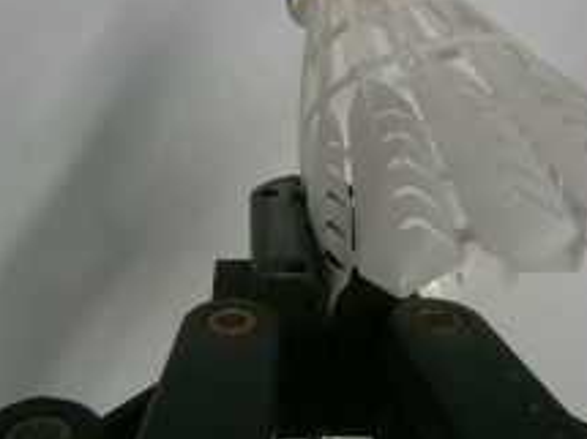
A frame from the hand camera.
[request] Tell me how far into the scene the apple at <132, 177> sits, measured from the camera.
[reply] I don't see the apple anywhere in the frame.
